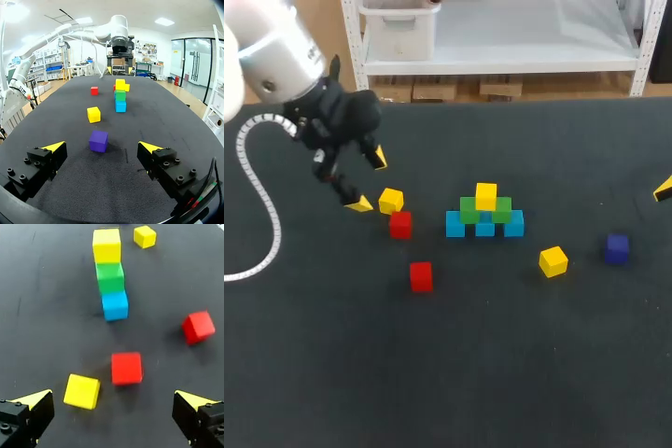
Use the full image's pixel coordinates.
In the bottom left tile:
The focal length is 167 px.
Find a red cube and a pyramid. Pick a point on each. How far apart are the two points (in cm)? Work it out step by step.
Red cube: at (126, 367), depth ≈ 16.8 cm
Pyramid: at (110, 276), depth ≈ 17.8 cm
Difference in the image plane ≈ 10.0 cm
Depth difference = 17.8 - 16.8 = 1.0 cm
Straight-line distance = √(difference in the image plane² + depth difference²) = √(10.0² + 1.0²) = 10.0 cm
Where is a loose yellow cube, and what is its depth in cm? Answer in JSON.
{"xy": [81, 392], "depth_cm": 15.9}
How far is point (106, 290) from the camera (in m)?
0.197
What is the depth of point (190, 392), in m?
0.181
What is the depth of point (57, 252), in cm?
28.7
